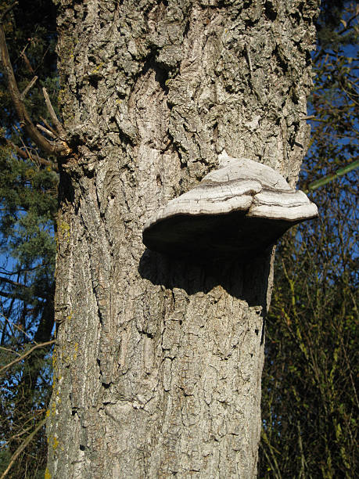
1. Along the viewing direction, how far away is the spot at (x=138, y=382)?
Around 100.8 centimeters.
2. How far back from the lens is the shelf fungus cap at (x=228, y=213)?
Around 90.5 centimeters.
3. If I drew a straight line from the shelf fungus cap at (x=228, y=213) to the spot at (x=148, y=112), how long would it be?
Around 29.7 centimeters.
4. how far away is the spot at (x=84, y=411) from the camera in this shot
Around 102.9 centimeters.
5. Give the depth of the spot at (x=148, y=112) relative to the camera.
Around 111.5 centimeters.
6. Is the gap between the camera and the spot at (x=242, y=48) smaller than 200 centimeters?
Yes.
